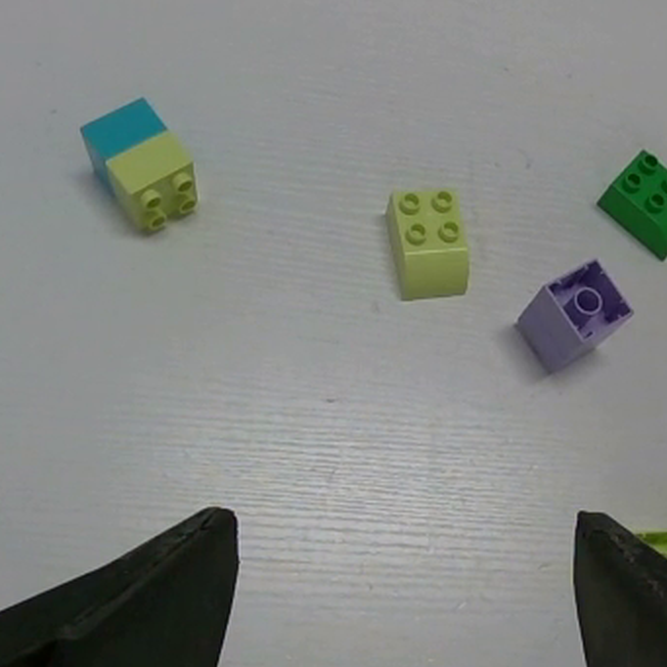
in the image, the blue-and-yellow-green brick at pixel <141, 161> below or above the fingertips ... above
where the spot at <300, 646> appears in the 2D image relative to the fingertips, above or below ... below
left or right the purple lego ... right
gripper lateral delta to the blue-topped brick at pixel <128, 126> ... left: 126 mm
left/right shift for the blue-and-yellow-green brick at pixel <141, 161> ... left: 119 mm
